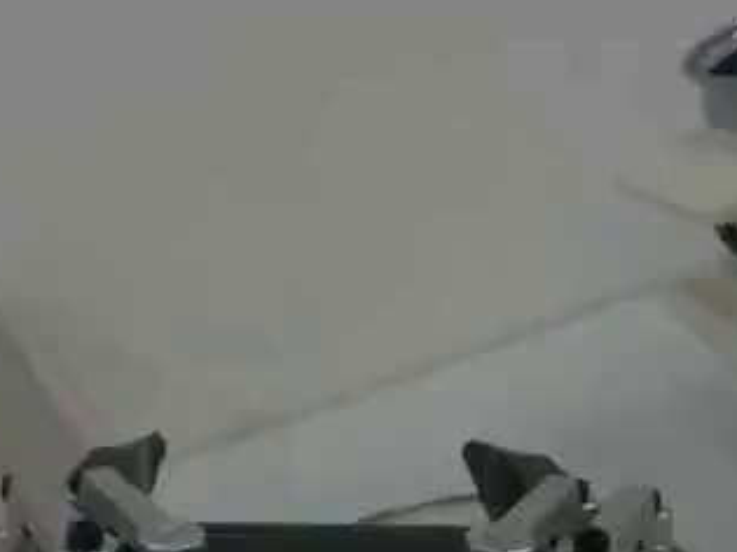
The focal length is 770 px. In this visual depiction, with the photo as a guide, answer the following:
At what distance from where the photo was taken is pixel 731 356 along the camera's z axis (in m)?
0.301

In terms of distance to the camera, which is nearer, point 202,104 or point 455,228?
point 202,104

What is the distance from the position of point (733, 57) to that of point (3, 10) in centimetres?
48.1

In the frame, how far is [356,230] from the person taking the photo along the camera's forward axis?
624mm

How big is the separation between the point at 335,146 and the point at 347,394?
211mm

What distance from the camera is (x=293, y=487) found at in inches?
22.27

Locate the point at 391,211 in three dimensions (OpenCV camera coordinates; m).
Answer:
(0.017, -0.052, 0.624)

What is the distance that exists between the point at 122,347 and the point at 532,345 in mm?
336

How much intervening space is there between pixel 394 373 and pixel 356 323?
55mm

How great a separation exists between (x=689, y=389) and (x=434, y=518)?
0.183m

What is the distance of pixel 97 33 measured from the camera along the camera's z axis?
21.93 inches

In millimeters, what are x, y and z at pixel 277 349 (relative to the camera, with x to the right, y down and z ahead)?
(-78, 62, 645)

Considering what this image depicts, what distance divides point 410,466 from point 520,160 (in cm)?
25.5

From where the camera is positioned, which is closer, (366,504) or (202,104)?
(366,504)

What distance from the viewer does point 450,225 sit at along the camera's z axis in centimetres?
63.3

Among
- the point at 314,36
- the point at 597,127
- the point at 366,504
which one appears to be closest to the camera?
the point at 366,504

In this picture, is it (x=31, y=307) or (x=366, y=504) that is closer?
(x=366, y=504)

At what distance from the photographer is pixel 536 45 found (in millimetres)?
602

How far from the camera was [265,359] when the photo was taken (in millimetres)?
646

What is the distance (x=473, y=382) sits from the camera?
0.619 m

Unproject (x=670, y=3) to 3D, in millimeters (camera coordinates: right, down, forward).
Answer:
(226, -207, 608)

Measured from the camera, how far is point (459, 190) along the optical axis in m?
0.626

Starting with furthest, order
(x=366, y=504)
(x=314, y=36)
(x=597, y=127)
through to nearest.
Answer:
(x=597, y=127) > (x=314, y=36) > (x=366, y=504)
